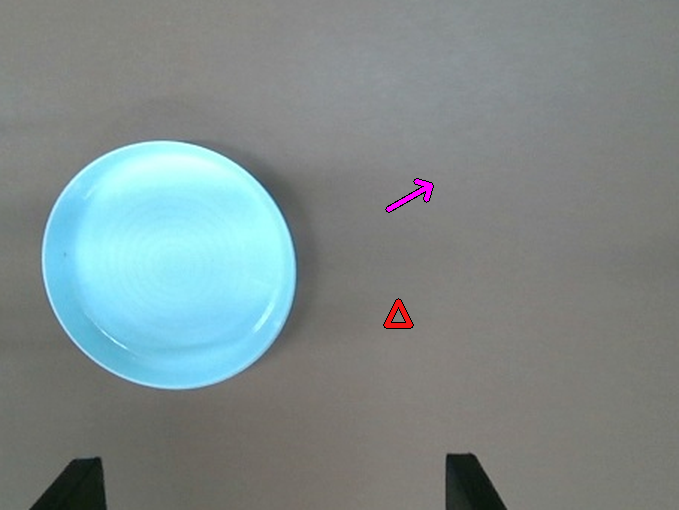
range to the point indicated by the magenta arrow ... 42.6 cm
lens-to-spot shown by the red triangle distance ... 44.6 cm
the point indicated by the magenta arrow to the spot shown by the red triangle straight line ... 9.9 cm
